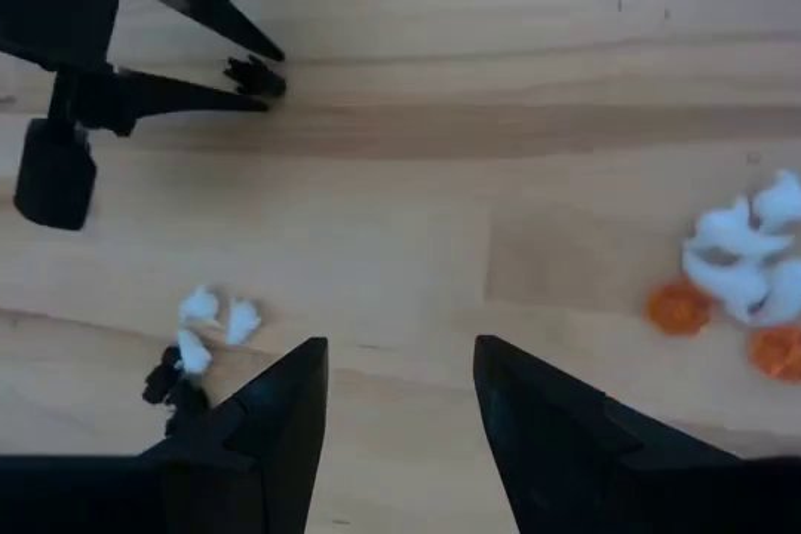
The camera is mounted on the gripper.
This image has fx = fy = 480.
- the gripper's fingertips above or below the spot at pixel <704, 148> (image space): below
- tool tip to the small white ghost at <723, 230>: 0.17 m
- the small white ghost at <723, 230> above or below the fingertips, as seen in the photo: above
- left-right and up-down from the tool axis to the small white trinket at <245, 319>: left 0.07 m; down 0.06 m
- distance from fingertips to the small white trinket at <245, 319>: 0.17 m
